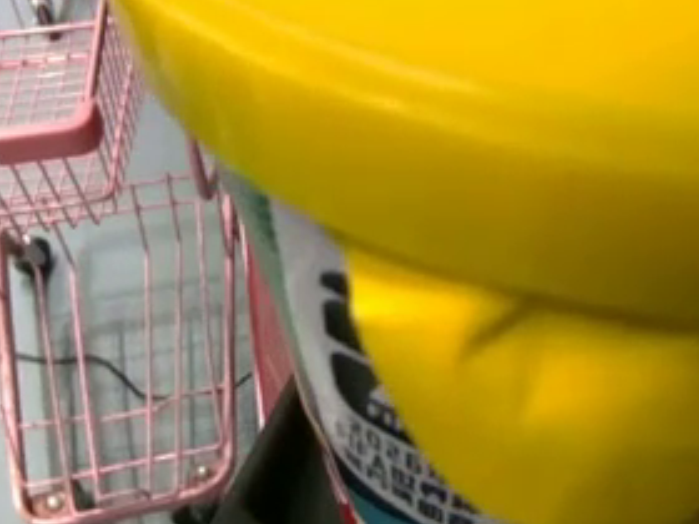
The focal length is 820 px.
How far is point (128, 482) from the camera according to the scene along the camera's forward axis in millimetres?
1259

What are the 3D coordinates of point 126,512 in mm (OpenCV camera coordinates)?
(-303, 346, 1173)

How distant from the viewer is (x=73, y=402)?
138.5 cm

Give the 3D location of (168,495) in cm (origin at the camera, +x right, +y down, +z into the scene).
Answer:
(-25.0, 32.8, 119.0)

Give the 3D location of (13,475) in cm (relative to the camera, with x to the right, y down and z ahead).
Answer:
(-45.8, 29.7, 120.0)

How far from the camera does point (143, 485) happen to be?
1.248 m

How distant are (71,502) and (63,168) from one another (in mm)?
651

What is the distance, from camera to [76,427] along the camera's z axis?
1351 millimetres

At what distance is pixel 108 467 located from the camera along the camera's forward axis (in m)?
1.272

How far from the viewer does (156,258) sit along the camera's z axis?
1.559m

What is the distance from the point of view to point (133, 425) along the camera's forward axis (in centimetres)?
133.5

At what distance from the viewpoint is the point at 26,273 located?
5.193 ft

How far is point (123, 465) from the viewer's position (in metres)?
1.268
